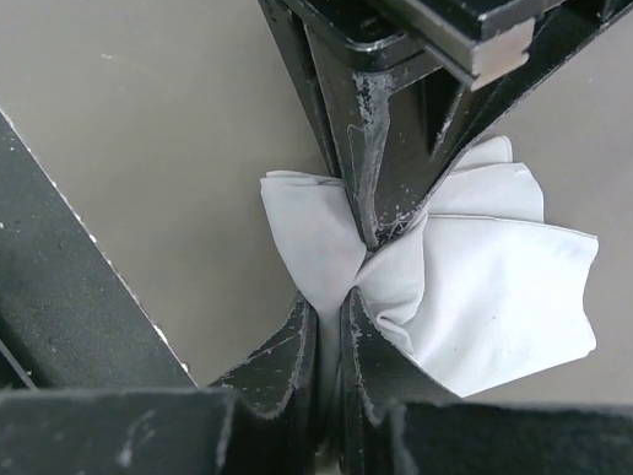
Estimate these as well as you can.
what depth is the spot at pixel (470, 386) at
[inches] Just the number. 6.2
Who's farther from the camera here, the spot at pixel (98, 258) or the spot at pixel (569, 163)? spot at pixel (569, 163)
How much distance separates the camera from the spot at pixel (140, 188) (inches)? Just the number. 5.8
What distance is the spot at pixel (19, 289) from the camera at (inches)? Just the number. 5.8
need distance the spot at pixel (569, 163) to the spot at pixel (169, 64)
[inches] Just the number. 5.9
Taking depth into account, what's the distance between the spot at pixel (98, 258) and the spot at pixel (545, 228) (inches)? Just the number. 5.9
